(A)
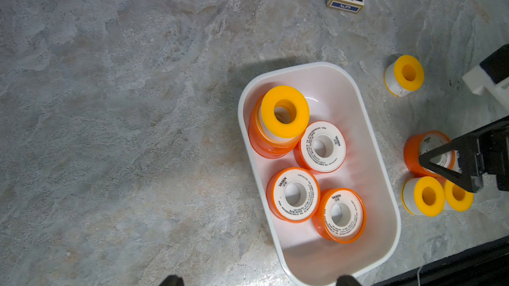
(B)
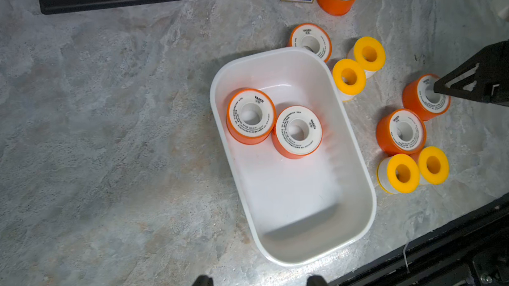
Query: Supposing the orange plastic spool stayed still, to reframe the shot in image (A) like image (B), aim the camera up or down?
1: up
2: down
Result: 2
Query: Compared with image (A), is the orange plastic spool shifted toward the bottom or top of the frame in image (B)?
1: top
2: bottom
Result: 1
